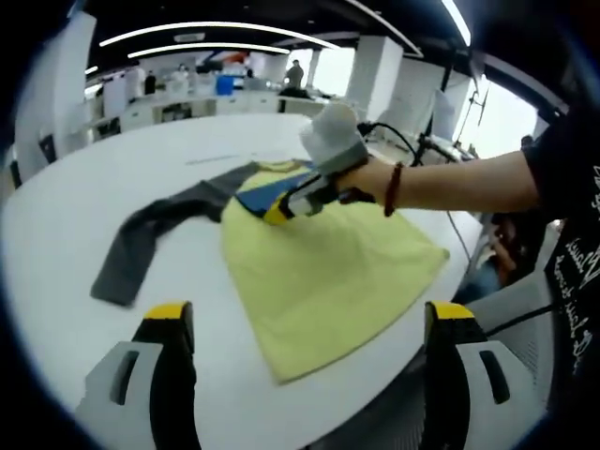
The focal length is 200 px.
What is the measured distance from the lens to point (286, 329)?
0.19m

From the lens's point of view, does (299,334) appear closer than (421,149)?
Yes

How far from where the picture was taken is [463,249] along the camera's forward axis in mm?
365

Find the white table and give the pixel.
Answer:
(56, 234)

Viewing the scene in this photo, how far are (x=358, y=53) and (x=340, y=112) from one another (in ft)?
16.37

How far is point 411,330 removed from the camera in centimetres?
20.5

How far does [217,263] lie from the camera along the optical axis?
23.6cm

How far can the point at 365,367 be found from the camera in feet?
0.54

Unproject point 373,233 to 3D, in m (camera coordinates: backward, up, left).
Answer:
(-0.343, -0.024, -0.117)

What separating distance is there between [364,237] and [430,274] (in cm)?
13.9

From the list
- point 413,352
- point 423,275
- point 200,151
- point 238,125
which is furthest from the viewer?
point 238,125

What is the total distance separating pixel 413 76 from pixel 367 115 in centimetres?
189.8

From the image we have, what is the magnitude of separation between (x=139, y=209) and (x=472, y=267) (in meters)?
0.69

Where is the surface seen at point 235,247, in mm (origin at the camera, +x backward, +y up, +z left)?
(-264, -37, 101)

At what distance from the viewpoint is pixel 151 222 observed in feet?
0.82

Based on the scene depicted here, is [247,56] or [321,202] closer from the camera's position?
[321,202]

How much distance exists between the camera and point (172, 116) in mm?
3247

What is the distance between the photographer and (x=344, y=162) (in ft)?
0.72
